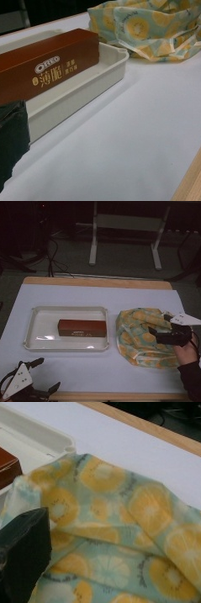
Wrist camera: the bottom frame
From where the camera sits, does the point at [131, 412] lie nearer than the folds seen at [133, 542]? No.
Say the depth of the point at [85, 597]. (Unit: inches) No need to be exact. Estimated at 8 in.
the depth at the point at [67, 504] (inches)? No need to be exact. 10 in from the camera.
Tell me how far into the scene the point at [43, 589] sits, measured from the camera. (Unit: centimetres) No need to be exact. 21 cm from the camera.
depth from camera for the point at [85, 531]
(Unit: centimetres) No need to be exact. 23 cm.
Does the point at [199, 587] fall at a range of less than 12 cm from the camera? No.
